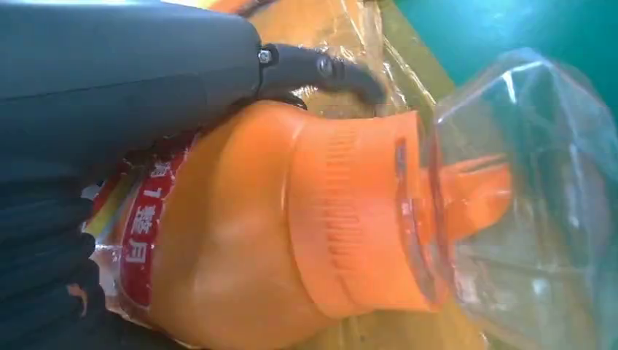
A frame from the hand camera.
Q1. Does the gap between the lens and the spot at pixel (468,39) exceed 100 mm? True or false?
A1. True

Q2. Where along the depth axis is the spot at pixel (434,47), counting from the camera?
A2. 201 mm

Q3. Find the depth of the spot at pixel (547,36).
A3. 163 mm

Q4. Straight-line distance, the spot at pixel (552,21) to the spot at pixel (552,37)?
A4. 15 mm

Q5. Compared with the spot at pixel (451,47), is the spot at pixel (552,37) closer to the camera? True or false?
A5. True

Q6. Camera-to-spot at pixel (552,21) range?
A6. 168 mm

